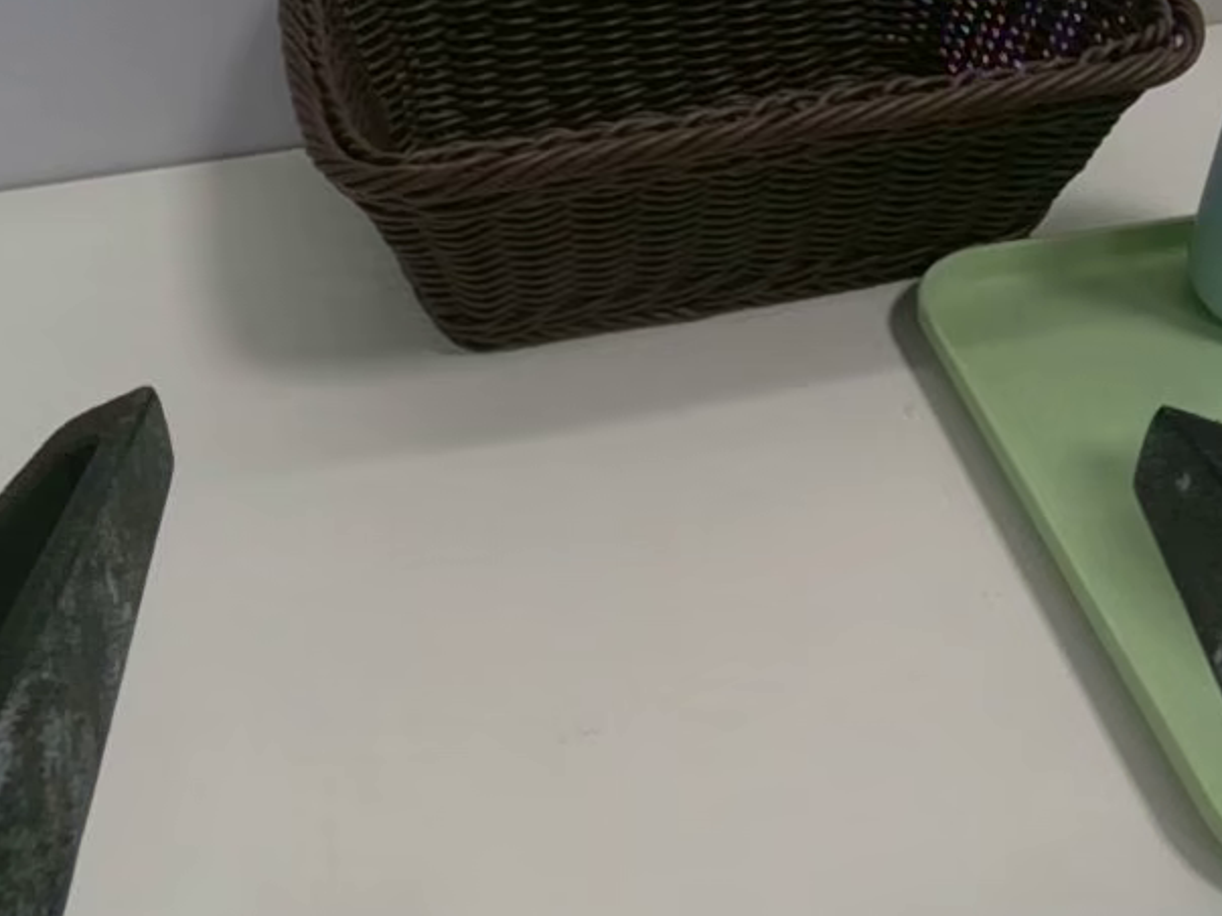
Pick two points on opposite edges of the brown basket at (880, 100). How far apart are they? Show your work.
Physical size ≈ 29.2 cm
Edge pixels: (306, 145), (1192, 4)
Apparent size = √((1192 − 306)² + (145 − 4)²) = 897 px
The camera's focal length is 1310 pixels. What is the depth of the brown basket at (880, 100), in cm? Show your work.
Distance from the camera = focal length × physical size / apparent size = 1310 × 29.2 / 897 = 42.6 cm
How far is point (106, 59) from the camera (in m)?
0.552
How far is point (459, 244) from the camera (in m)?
0.419
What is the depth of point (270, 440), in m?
0.455
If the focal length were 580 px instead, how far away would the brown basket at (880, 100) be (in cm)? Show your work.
Distance from the camera = focal length × physical size / apparent size = 580 × 29.2 / 897 = 18.9 cm
